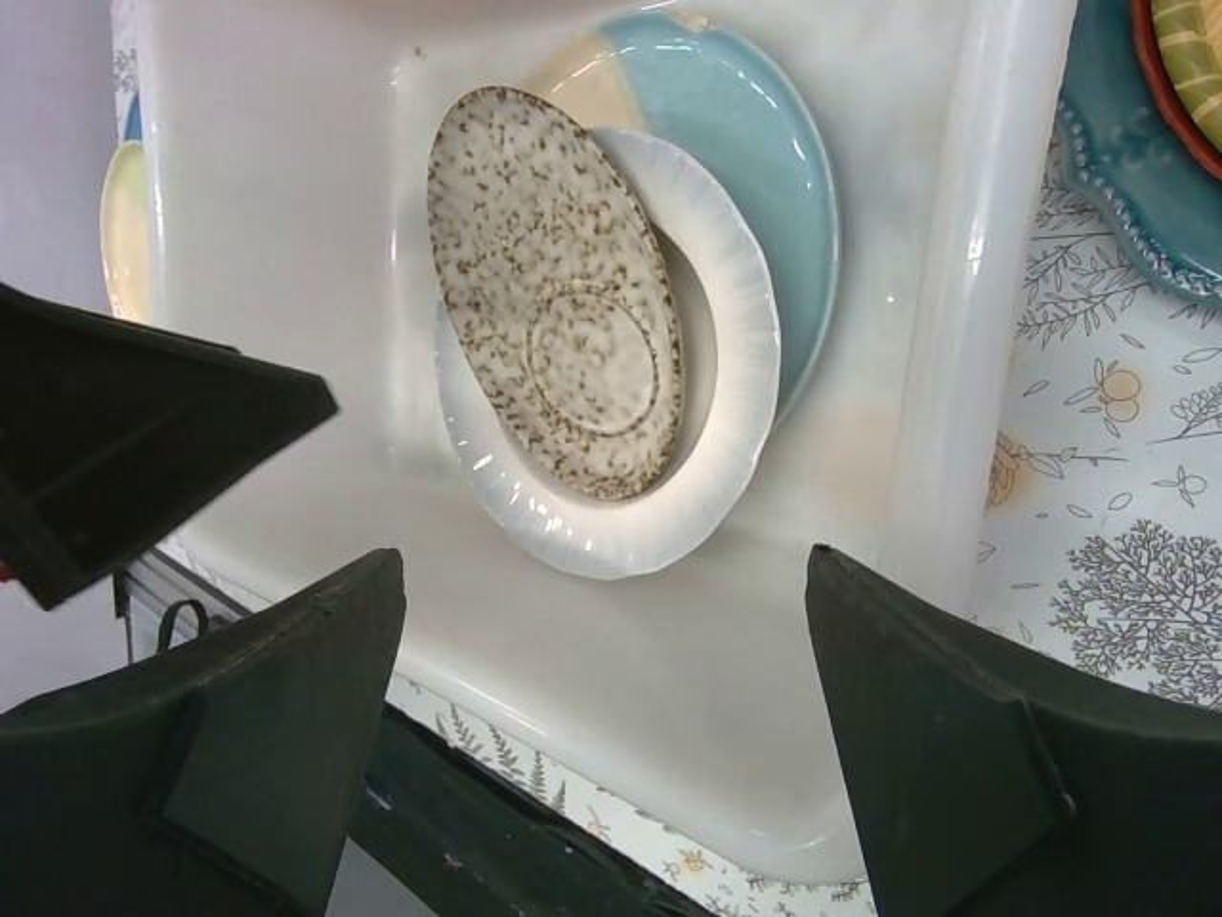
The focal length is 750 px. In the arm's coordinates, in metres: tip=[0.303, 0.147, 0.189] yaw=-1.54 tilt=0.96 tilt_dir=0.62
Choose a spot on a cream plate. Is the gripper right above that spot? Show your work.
Cream plate: pixel (583, 535)
Spot straight below the gripper: (895, 475)
Gap right in the picture ≈ -0.117 m
Gap up in the picture ≈ -0.031 m
Picture right, in the arm's axes = (cos(yaw), sin(yaw)) = (cos(-1.54), sin(-1.54)) = (0.031, -1.000)
Picture up, in the arm's axes = (-sin(yaw), cos(yaw)) = (1.000, 0.031)
Move = gap right × picture right + gap up × picture up = -0.117 × (0.031, -1.000) + (-0.031) × (1.000, 0.031) = (-0.035, 0.116) m
Target = tip + move = (0.303, 0.147) + (-0.035, 0.116) = (0.268, 0.263) m
Length of the move = √((-0.035)² + 0.116²) = 0.121 m
Lined up (within 0.02 m)? 0.121 ≥ 0.02, so no
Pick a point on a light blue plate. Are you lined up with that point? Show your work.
Light blue plate: pixel (1127, 163)
Spot straight below the gripper: (895, 475)
Gap right in the picture ≈ 0.069 m
Gap up in the picture ≈ 0.098 m
Picture right, in the arm's axes = (cos(yaw), sin(yaw)) = (cos(-1.54), sin(-1.54)) = (0.031, -1.000)
Picture up, in the arm's axes = (-sin(yaw), cos(yaw)) = (1.000, 0.031)
Move = gap right × picture right + gap up × picture up = 0.069 × (0.031, -1.000) + 0.098 × (1.000, 0.031) = (0.100, -0.066) m
Target = tip + move = (0.303, 0.147) + (0.100, -0.066) = (0.403, 0.081) m
Length of the move = √(0.100² + (-0.066)²) = 0.120 m
Lined up (within 0.02 m)? 0.120 ≥ 0.02, so no
